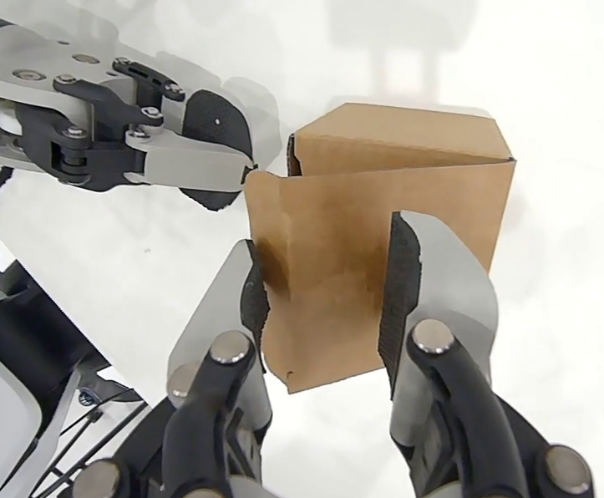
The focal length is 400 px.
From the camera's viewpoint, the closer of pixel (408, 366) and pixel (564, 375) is pixel (408, 366).
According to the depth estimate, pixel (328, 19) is 8.0 inches from the camera.
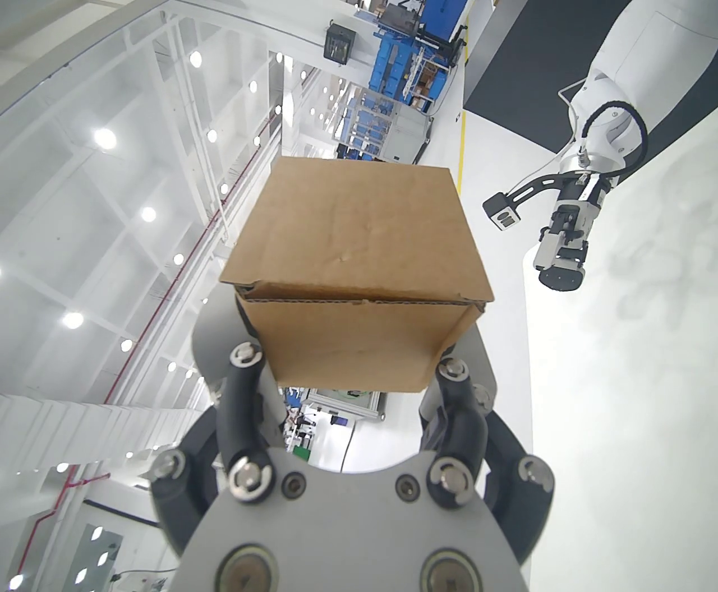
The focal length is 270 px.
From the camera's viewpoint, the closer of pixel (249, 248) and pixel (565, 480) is pixel (249, 248).
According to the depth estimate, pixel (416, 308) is 3.3 inches from the camera.
